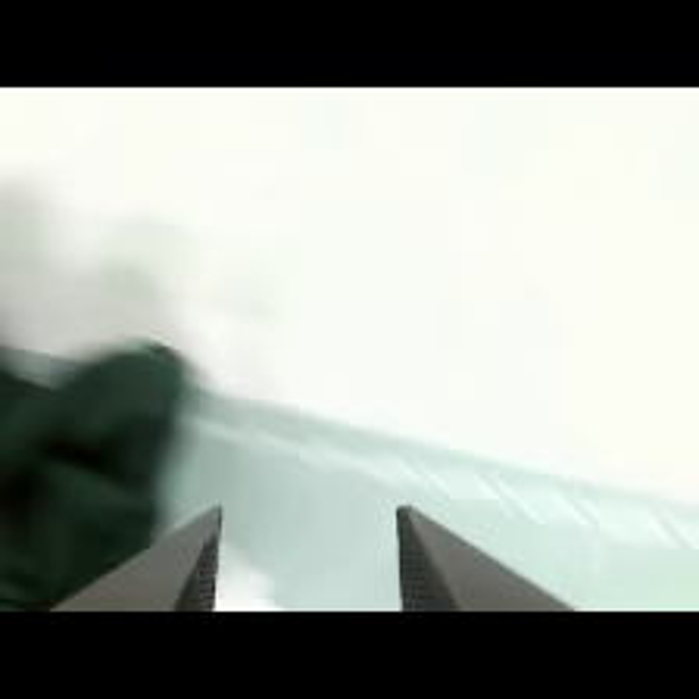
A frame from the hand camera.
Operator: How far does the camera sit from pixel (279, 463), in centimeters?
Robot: 36.7 centimeters
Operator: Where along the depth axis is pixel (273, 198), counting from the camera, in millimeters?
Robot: 350 millimeters
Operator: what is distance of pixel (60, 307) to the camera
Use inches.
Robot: 15.6 inches
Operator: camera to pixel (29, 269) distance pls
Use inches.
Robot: 15.8 inches
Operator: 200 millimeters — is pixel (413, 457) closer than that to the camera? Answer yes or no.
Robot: No
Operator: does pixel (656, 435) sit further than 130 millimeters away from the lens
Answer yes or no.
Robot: Yes
